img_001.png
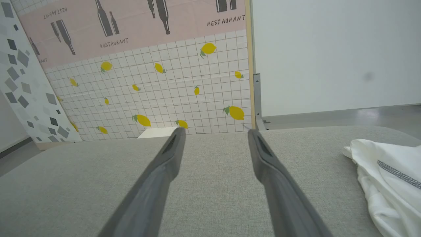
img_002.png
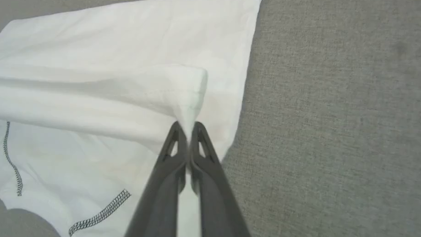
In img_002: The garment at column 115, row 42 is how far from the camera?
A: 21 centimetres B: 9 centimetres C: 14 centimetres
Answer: A
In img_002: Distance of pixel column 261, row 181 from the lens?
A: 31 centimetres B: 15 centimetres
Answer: B
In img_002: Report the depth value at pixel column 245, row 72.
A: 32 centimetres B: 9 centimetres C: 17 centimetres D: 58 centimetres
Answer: C
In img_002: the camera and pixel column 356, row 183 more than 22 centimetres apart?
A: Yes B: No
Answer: B
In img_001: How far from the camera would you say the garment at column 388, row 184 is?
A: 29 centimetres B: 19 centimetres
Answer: B
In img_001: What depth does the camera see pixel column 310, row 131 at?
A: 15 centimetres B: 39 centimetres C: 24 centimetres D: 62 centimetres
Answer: B
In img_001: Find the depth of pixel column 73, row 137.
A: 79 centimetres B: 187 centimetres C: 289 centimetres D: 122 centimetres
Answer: D
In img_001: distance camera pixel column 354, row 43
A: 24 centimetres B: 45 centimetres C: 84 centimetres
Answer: C
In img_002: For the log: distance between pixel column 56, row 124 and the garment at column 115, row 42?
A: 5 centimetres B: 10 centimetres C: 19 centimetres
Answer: B
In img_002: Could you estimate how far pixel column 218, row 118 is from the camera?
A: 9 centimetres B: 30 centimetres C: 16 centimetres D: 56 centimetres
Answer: C
